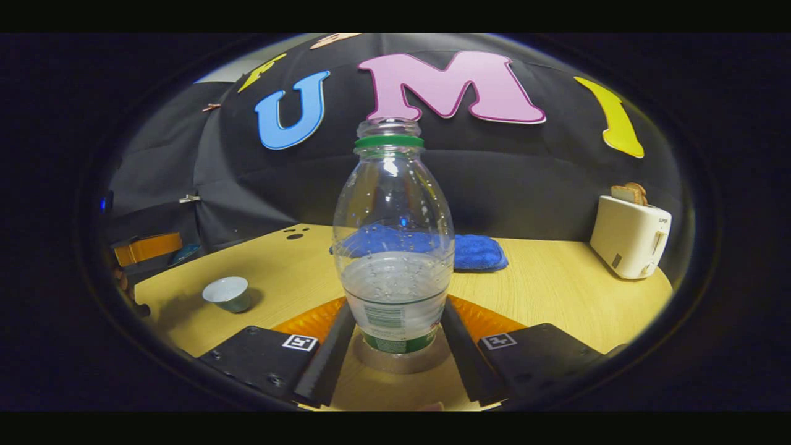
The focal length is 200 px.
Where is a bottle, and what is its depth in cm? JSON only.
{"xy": [391, 224], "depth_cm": 9.0}
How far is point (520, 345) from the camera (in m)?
0.07
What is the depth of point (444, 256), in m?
0.10
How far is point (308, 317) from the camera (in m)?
0.11
